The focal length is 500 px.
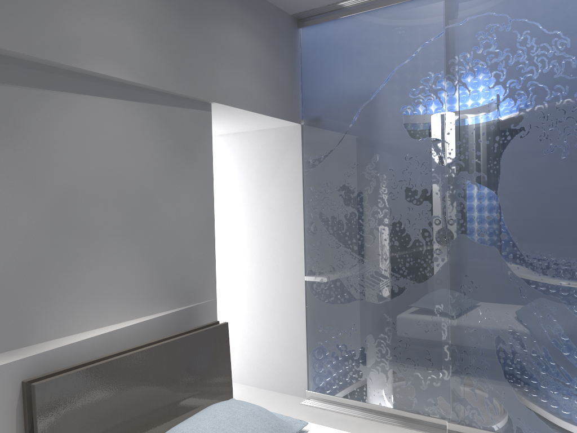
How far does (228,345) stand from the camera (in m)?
2.57

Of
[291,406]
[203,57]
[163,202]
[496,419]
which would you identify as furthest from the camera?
[291,406]

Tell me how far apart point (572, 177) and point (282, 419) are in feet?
6.36

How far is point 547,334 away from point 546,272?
343 mm

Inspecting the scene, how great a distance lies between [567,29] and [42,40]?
2543 millimetres

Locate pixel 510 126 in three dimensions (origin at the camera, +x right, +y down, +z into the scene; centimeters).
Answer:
(125, -51, 281)

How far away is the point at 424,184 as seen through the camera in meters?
3.11

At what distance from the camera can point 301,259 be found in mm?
3643

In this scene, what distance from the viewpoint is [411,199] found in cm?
316

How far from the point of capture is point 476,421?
2.96 metres

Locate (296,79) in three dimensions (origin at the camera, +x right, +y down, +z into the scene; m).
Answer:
(0.05, -0.98, 3.55)

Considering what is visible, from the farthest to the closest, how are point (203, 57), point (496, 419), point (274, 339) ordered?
point (274, 339)
point (496, 419)
point (203, 57)

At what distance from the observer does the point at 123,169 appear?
7.55 feet

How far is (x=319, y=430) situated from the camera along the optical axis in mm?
2198

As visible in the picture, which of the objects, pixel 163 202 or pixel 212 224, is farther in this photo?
pixel 212 224

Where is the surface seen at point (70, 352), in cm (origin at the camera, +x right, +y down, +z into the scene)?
(-85, 53, 194)

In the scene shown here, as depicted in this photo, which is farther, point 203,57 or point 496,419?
point 496,419

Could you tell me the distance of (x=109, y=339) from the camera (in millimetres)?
2120

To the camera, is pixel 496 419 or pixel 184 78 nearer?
pixel 184 78

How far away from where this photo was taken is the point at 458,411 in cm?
301

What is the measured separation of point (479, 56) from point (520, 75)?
26 centimetres

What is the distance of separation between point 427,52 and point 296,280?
1.79 m

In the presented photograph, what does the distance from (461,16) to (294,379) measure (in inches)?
106
